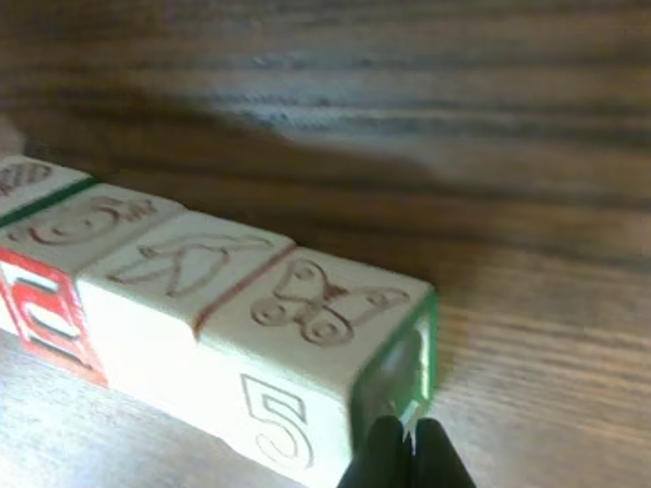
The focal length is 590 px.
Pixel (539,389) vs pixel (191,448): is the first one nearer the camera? yes
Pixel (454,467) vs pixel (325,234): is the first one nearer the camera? yes
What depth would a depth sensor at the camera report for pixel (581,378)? 97 mm
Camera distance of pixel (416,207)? 100 mm
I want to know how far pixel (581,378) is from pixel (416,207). 41 mm
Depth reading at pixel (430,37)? 85 mm
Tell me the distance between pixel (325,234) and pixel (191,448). 113 mm
